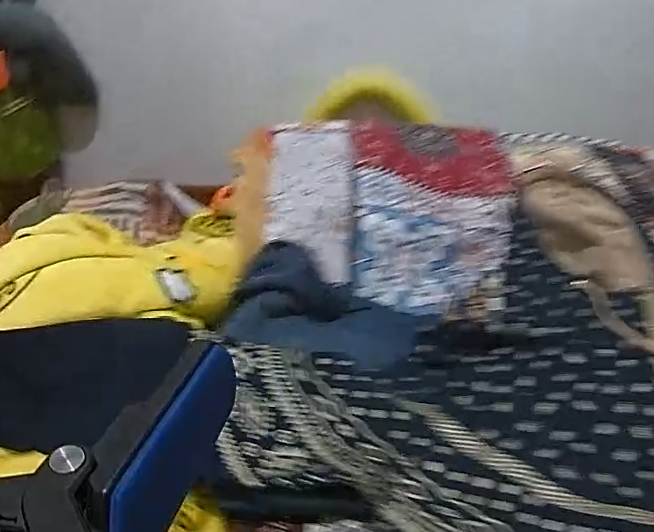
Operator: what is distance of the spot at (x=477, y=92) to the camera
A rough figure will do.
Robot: 136 cm
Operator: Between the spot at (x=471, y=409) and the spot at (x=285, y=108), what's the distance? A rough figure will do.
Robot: 121 cm
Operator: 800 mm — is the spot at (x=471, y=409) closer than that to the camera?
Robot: Yes
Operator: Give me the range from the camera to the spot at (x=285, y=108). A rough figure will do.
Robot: 144 cm
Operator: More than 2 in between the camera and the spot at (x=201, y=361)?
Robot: Yes
